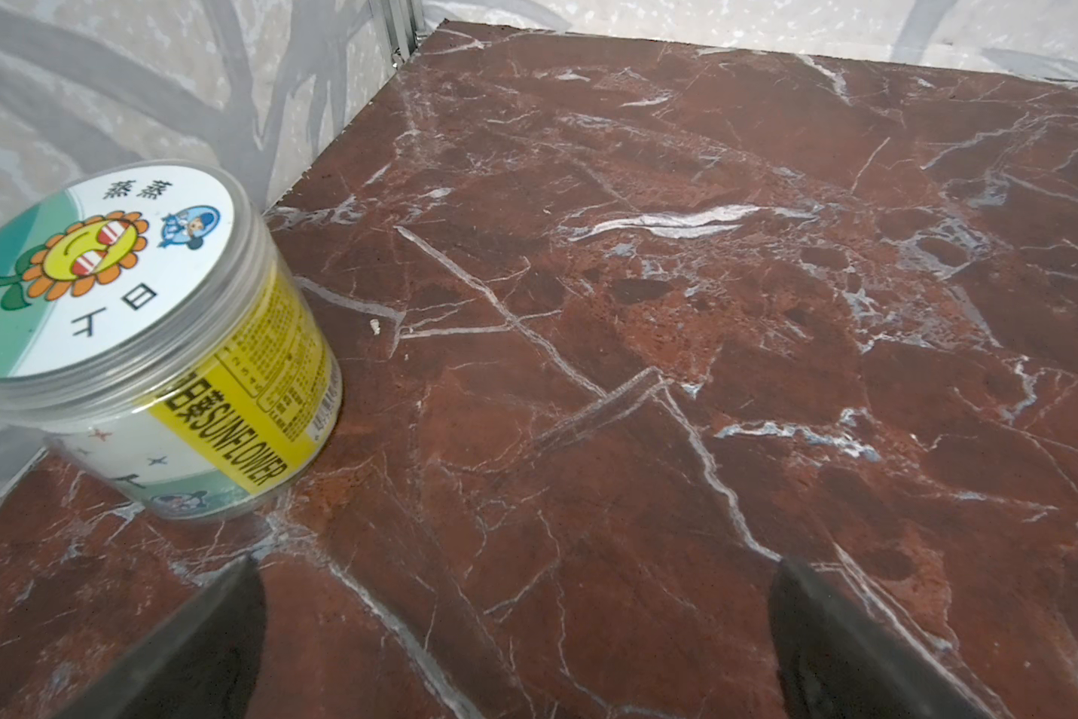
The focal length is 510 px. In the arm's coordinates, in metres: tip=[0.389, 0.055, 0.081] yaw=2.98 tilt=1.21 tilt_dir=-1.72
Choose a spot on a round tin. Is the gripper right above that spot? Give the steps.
Round tin: at (119, 326)
Where the gripper would land: (530, 663)
Error right in the picture ≈ -0.096 m
Error up in the picture ≈ 0.052 m
Picture right, in the arm's axes = (cos(yaw), sin(yaw)) = (cos(2.98), sin(2.98)) = (-0.987, 0.161)
Picture up, in the arm's axes = (-sin(yaw), cos(yaw)) = (-0.161, -0.987)
Move = error right * picture right + error up * picture up = -0.096 * (-0.987, 0.161) + 0.052 * (-0.161, -0.987) = (0.086, -0.067) m
New position = tip + move = (0.389, 0.055) + (0.086, -0.067) = (0.475, -0.012) m
Length of the move = sqrt(0.086^2 + (-0.067)^2) = 0.109 m
Lined up (within 0.02 m)? 0.109 >= 0.02, so no
